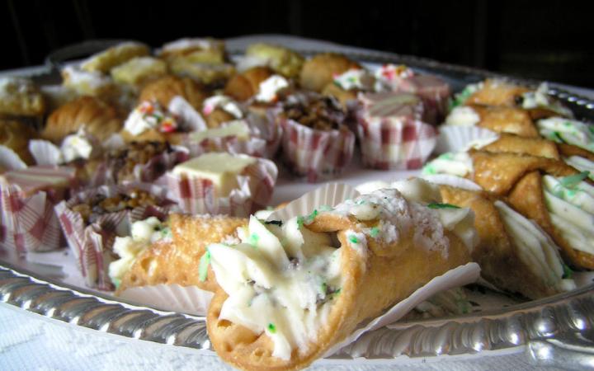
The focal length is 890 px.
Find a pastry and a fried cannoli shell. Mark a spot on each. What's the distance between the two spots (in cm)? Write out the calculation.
Pastry: at (511, 247), depth ~ 37.7 cm
Fried cannoli shell: at (181, 253), depth ~ 37.6 cm
Offset across the image ~ 14.0 cm
Depth offset = 37.7 - 37.6 = 0.1 cm
Straight-line distance = sqrt(offset across the image**2 + depth offset**2) = sqrt(14.0**2 + 0.1**2) = 14.0 cm
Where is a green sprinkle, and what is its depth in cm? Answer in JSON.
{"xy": [441, 205], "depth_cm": 34.2}
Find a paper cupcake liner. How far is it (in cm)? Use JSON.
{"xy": [105, 228], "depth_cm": 41.9}
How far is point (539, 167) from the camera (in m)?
0.411
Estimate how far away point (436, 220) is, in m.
0.333
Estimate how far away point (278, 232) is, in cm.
31.5
